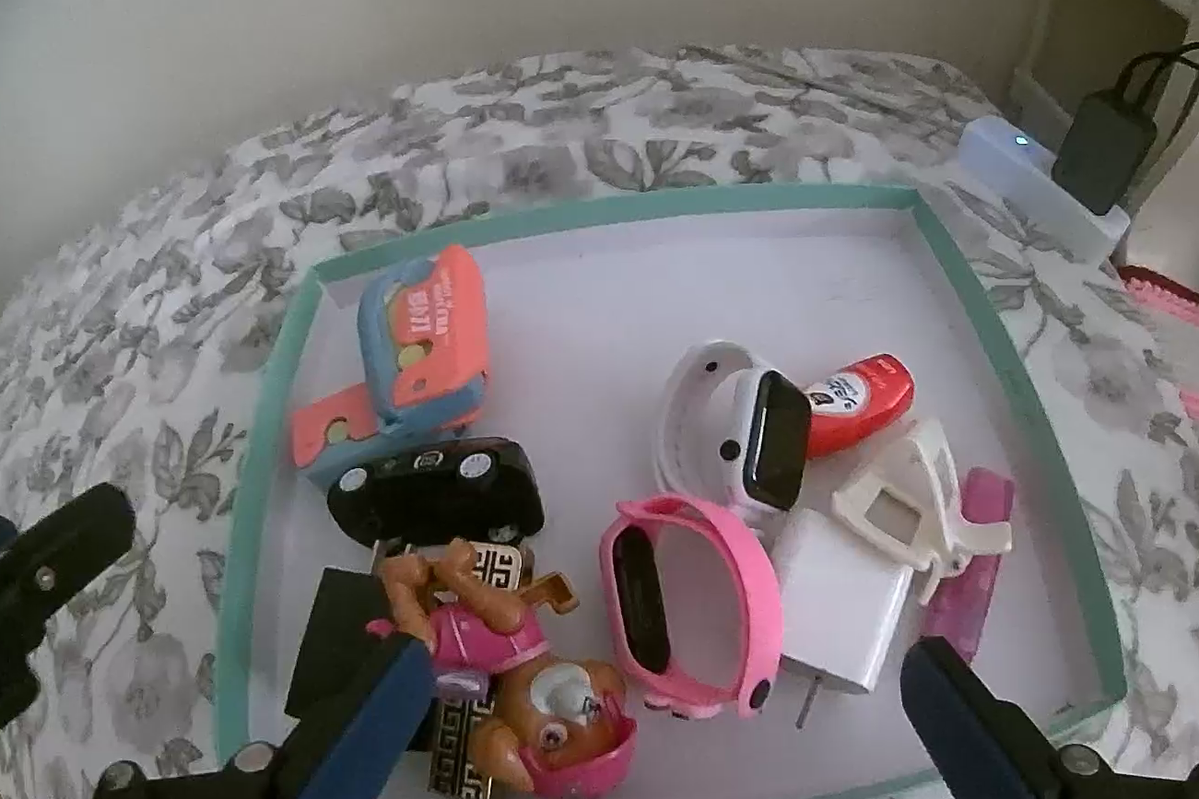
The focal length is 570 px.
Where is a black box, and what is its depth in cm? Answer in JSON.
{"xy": [335, 643], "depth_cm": 14.8}
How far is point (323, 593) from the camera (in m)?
0.156
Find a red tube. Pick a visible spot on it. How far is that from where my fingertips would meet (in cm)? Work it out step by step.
Where the fingertips would meet: at (666, 627), depth ≈ 12.9 cm
Red tube: at (860, 404), depth ≈ 18.5 cm
Ahead = object depth - fingertip depth = 18.5 - 12.9 = 5.6 cm
Right of the fingertips ≈ 6.7 cm
Down from the fingertips ≈ -5.9 cm
Total distance = sqrt(ahead^2 + right^2 + down^2) = sqrt(5.6^2 + 6.7^2 + (-5.9)^2) = 10.5 cm
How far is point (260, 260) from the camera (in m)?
0.280
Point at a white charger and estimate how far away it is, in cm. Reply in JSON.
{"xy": [841, 606], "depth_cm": 14.8}
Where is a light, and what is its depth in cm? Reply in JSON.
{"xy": [1020, 141], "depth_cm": 25.9}
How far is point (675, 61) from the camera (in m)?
0.358
